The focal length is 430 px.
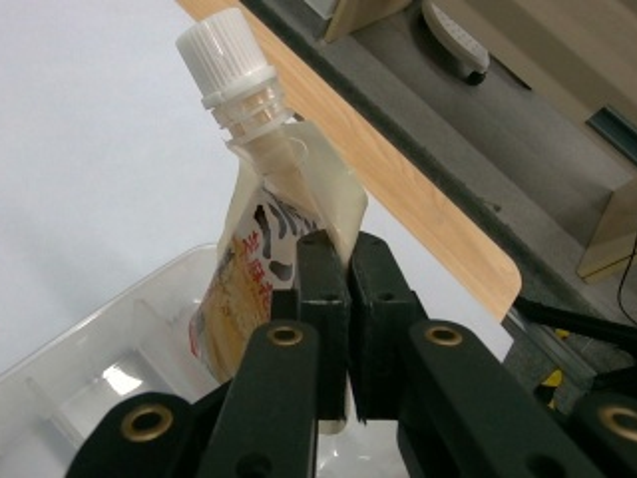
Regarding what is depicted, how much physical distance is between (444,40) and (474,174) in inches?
22.93

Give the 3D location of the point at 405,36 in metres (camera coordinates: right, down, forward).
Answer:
(0.340, -0.797, 1.713)

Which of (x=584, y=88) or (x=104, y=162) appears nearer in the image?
(x=104, y=162)

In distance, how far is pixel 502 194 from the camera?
1.452 meters

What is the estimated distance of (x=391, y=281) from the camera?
8.6 cm

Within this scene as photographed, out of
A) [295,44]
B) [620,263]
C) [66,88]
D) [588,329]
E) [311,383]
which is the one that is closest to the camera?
[311,383]

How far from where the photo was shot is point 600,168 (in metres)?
1.774

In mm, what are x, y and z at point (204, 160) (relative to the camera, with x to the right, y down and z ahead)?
(-82, -57, 308)

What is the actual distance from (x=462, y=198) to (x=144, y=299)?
1.288m

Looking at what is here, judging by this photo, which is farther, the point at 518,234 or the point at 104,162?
the point at 518,234

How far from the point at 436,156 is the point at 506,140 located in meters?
0.380

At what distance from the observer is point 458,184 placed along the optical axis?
1393 mm

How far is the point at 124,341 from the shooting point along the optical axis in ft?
0.704

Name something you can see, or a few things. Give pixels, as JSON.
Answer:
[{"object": "spouted pouch", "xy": [263, 239]}, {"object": "clear plastic tub", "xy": [28, 397]}]

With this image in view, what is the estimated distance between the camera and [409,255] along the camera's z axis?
0.339 m

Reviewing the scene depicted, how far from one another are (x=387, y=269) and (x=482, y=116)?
1.720m

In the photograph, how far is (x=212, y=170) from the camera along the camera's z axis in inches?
12.09

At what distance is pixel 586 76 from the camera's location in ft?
3.683
